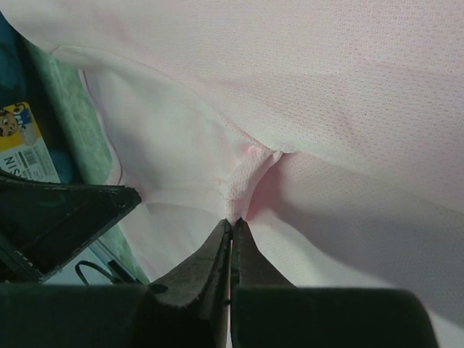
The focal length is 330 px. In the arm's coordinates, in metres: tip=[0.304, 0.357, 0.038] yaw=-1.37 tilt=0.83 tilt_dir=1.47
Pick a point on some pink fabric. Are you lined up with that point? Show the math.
Pink fabric: at (349, 87)
Where the gripper would land if it went straight down: (258, 212)
Offset right in the image ≈ 0.035 m
Offset up in the image ≈ 0.070 m
Image right, in the arm's axes = (cos(yaw), sin(yaw)) = (cos(-1.37), sin(-1.37)) = (0.199, -0.980)
Image up, in the arm's axes = (-sin(yaw), cos(yaw)) = (0.980, 0.199)
Move = offset right * image right + offset up * image up = 0.035 * (0.199, -0.980) + 0.070 * (0.980, 0.199) = (0.076, -0.020) m
New position = tip + move = (0.304, 0.357) + (0.076, -0.020) = (0.380, 0.337) m
Length of the move = sqrt(0.076^2 + (-0.020)^2) = 0.079 m
Lined up (within 0.02 m)? 0.079 >= 0.02, so no
